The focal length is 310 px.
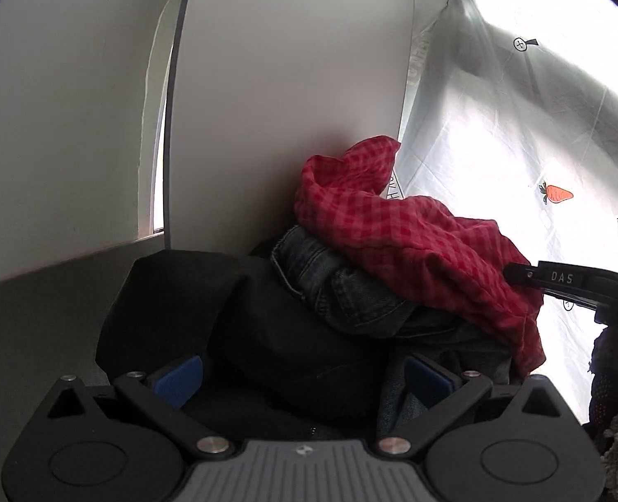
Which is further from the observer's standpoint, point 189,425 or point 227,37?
point 227,37

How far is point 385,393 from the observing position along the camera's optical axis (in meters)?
0.23

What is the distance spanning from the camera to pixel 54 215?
23.0 cm

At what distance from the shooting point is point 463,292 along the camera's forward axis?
20.8 centimetres

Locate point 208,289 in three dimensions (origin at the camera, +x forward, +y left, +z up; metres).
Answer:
(0.194, 0.066, -0.025)

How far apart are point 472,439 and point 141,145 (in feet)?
1.11

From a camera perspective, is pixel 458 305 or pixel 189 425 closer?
pixel 189 425

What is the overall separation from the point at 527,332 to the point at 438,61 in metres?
0.45

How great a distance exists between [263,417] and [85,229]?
262 millimetres

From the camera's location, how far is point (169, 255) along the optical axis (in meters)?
0.21

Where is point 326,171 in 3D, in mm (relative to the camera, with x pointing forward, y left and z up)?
(313, -18, 83)

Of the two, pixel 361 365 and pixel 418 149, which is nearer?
pixel 361 365

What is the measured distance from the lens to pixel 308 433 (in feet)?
0.74

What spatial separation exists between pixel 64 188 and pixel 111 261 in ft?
0.34

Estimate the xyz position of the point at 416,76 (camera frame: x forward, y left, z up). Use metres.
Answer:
(0.444, -0.183, 0.305)

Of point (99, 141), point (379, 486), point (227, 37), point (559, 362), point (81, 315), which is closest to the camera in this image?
point (379, 486)

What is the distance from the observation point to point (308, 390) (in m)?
0.22

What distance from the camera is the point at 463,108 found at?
0.43 metres

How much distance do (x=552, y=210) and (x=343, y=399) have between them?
1.429 ft

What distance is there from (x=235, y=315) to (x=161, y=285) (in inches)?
2.26

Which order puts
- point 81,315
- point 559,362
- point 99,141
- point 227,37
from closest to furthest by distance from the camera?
1. point 227,37
2. point 99,141
3. point 81,315
4. point 559,362

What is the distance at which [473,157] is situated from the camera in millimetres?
448

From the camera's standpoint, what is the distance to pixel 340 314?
23.2 centimetres
